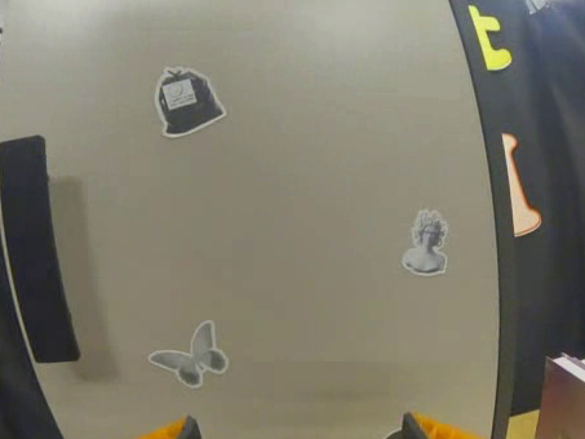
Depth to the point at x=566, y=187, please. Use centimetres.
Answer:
96.7 centimetres
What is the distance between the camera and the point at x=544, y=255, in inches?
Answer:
37.7 inches
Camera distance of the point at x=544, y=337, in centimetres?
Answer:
91.9 centimetres
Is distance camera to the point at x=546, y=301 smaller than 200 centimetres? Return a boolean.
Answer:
true
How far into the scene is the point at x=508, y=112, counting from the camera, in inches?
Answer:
40.8 inches
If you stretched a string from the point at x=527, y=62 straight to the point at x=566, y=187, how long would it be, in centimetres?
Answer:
46.0 centimetres
